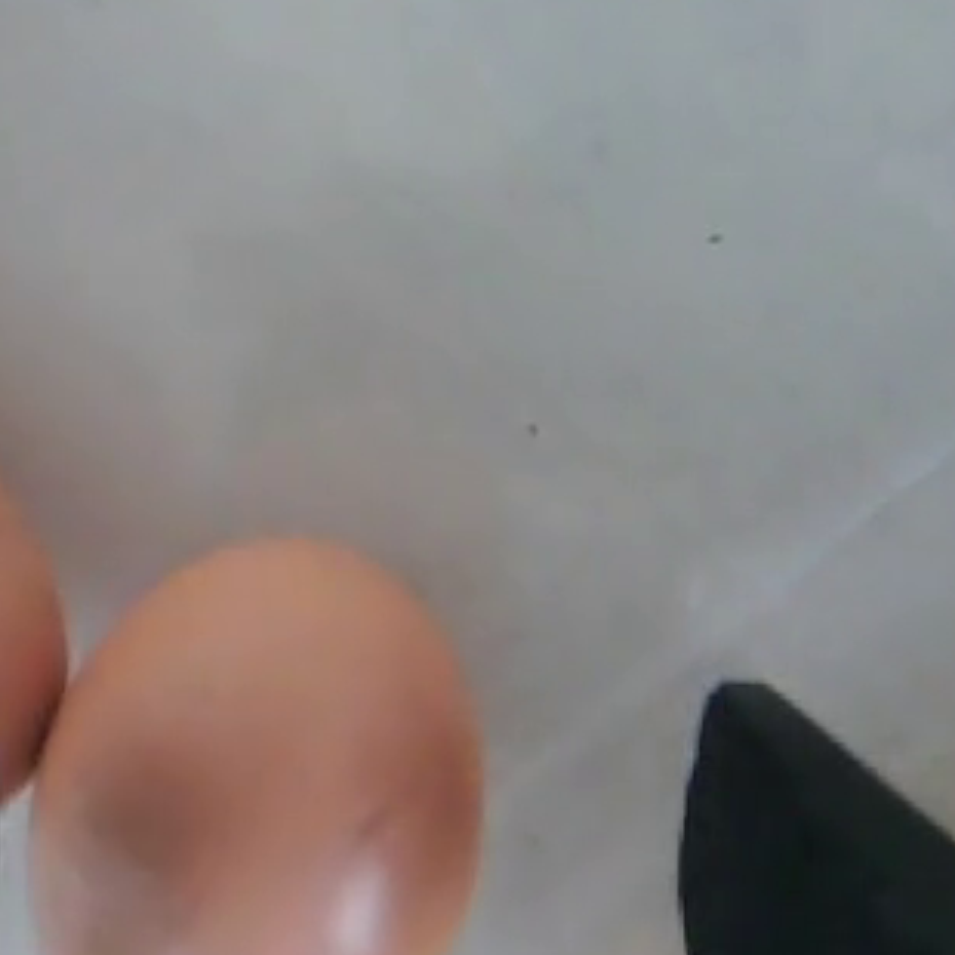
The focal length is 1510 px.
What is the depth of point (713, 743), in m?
0.111
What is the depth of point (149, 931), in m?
0.129
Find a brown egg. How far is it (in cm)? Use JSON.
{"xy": [260, 777], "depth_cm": 12.8}
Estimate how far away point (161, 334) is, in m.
0.162
